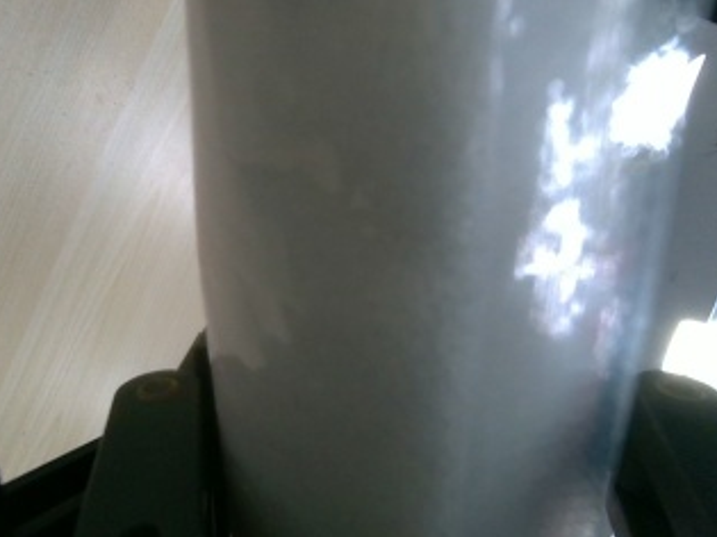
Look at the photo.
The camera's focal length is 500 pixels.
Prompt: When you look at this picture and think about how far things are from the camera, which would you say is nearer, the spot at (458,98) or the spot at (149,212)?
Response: the spot at (458,98)

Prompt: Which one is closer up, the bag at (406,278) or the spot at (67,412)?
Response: the bag at (406,278)

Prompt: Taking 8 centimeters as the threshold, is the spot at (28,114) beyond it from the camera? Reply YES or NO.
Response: YES

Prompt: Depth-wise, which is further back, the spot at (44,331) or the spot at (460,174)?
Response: the spot at (44,331)

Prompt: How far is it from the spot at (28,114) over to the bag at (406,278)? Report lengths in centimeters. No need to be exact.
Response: ~18 centimeters

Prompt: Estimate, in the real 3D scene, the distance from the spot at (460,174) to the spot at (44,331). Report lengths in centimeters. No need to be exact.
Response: ~26 centimeters

